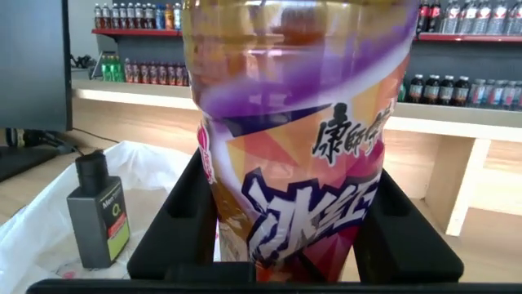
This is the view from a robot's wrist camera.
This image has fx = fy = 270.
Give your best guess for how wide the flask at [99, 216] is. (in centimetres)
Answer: 6.6 centimetres.
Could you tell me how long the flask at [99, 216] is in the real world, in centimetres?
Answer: 13.9 centimetres.
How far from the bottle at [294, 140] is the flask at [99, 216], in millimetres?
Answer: 317 millimetres.
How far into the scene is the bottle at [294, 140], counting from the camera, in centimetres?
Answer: 6.4 centimetres.
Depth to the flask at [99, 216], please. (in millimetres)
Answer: 302 millimetres.
